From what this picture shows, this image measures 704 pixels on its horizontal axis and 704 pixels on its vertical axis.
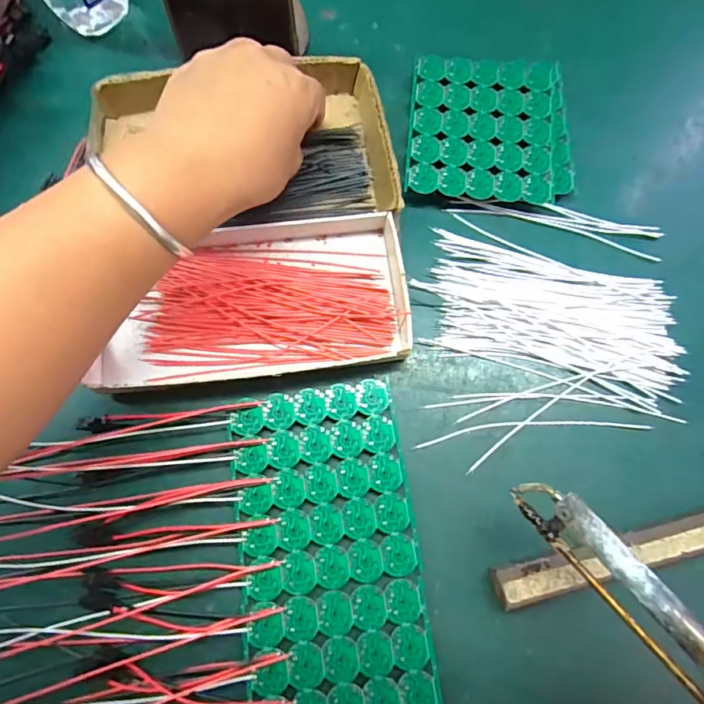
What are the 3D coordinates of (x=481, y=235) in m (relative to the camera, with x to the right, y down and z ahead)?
(0.088, -0.079, 0.317)

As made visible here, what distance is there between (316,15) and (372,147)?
0.429ft

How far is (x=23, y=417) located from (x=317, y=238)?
0.624ft

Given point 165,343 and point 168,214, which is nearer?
point 168,214

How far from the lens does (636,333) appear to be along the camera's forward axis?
0.293 metres

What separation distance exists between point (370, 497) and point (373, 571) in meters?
0.038

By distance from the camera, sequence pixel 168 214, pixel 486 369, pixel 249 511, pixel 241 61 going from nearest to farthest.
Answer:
pixel 168 214 → pixel 241 61 → pixel 249 511 → pixel 486 369

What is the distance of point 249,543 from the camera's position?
0.256 meters

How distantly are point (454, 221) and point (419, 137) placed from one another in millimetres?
60

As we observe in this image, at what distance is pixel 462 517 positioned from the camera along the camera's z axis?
27.0 cm

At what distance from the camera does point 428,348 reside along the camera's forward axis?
0.294 m

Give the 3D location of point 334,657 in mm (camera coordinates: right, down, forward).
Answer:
(-9, 159, 244)

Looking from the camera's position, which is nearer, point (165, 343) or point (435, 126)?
point (165, 343)

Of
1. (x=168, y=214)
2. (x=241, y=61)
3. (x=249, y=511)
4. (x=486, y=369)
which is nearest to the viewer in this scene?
(x=168, y=214)

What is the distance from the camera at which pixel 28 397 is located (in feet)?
0.618

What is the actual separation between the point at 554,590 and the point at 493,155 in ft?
0.865

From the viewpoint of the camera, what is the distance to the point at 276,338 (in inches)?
11.19

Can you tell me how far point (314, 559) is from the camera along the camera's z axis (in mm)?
255

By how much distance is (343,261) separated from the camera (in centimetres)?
30.5

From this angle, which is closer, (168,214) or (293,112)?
(168,214)

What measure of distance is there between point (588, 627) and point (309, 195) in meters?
0.300

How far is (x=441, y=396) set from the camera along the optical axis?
0.287 metres

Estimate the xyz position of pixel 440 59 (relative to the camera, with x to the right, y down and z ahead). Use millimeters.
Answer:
(61, -203, 325)
